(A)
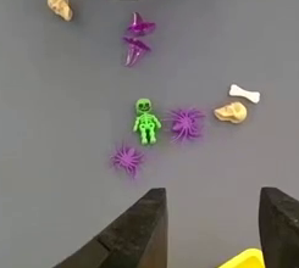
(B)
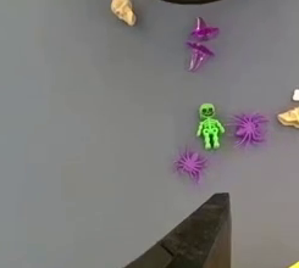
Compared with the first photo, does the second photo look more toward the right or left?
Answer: left
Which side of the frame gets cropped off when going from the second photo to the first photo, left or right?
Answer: left
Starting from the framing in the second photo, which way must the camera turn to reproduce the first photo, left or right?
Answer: right
